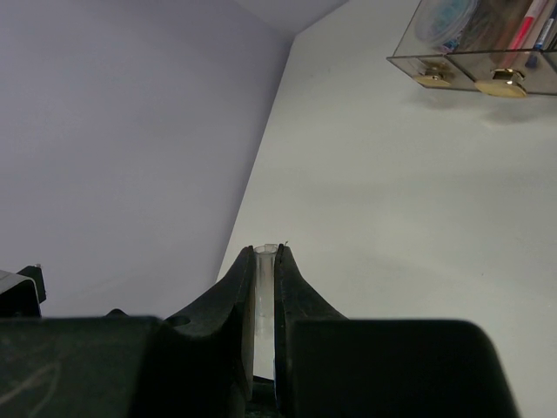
1. Can you tell how far the spot at pixel 186,207 is from the camera? Roughly is fine. Say it as you would aloud.
Sixty-nine centimetres.
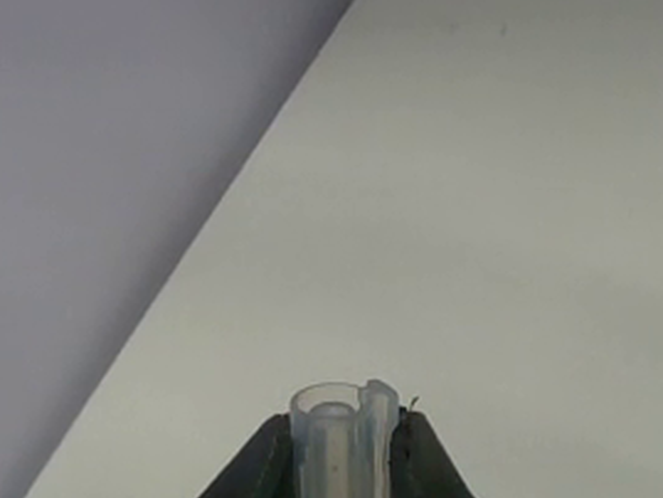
2. Can you tell how far the spot at pixel 304,82 is from the camera? Roughly is fine. Say it as you would aloud.
Seventy-eight centimetres.
